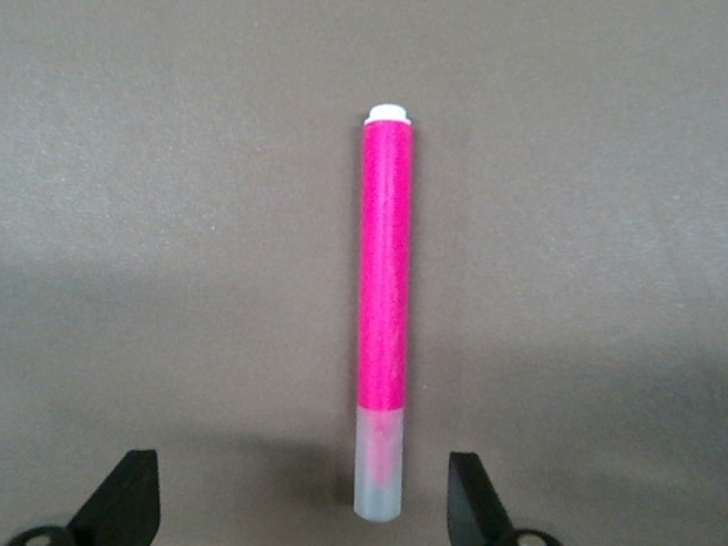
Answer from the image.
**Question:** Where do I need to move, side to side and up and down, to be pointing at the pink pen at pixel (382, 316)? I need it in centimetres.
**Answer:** 2.4 right and 4.6 up

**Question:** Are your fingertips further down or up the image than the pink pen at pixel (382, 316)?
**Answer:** Down.

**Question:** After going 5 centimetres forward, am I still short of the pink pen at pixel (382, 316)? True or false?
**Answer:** False.

